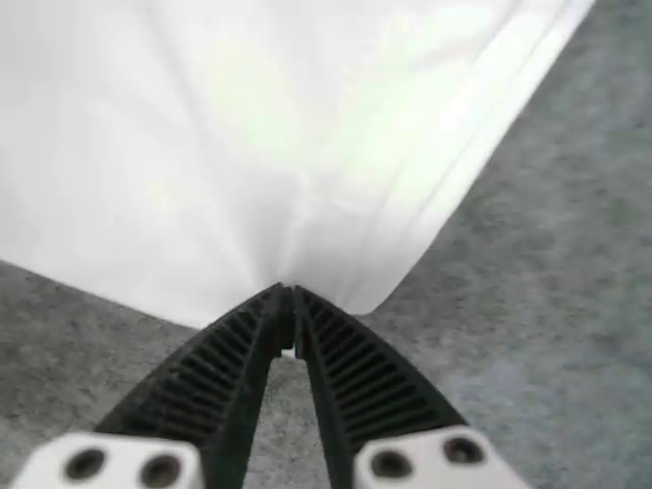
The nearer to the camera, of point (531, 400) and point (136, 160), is point (136, 160).
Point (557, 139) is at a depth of 11.6cm.
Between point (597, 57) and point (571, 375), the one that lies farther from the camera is point (571, 375).
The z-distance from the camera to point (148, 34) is 10.9cm.
